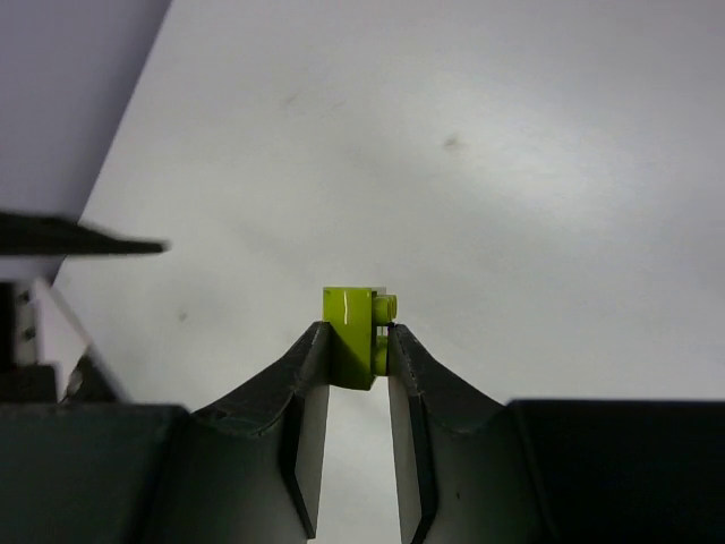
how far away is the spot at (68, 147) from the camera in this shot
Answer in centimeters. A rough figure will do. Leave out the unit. 64
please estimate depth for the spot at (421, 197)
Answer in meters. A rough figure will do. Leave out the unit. 0.38
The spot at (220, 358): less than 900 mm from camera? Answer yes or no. Yes
